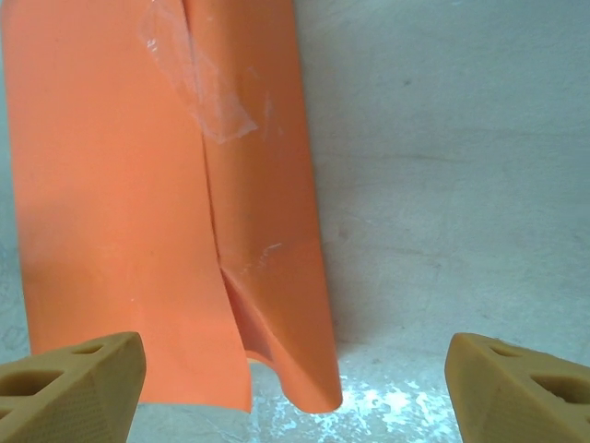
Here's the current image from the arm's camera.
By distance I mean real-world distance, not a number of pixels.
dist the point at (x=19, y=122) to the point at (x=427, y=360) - 23.5 cm
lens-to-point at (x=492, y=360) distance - 7.5 cm
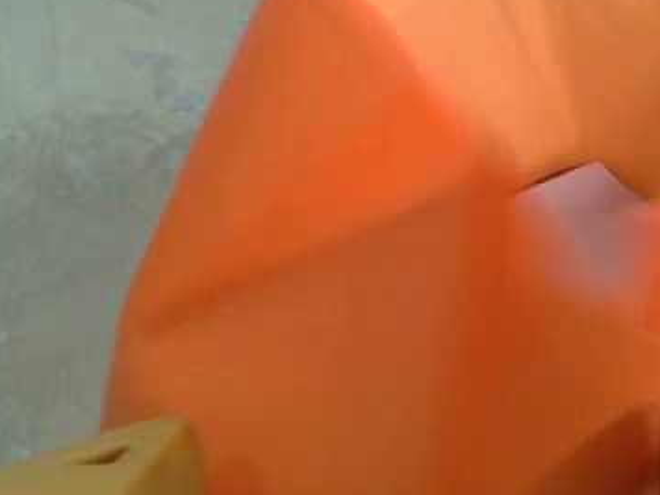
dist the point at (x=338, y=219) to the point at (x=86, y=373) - 21.1 cm
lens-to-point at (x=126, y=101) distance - 38.8 cm
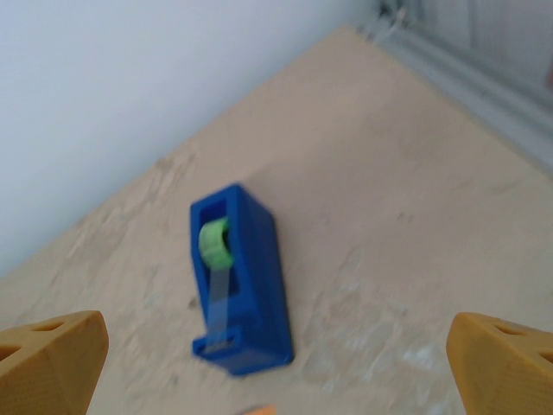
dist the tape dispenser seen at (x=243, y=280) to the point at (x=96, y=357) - 18.0 cm
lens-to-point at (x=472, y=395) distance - 8.4 cm
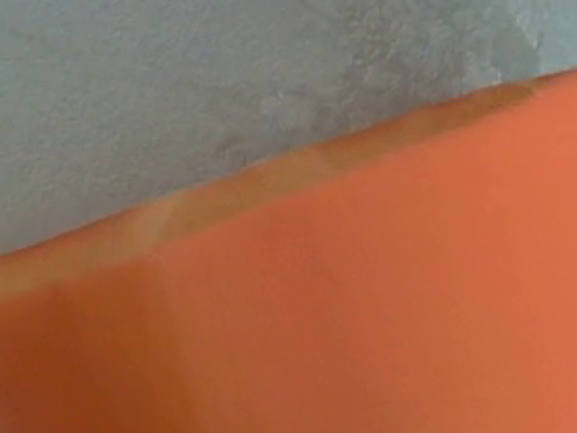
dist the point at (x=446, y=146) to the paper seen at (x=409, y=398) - 3.5 cm
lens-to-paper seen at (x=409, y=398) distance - 10.7 cm
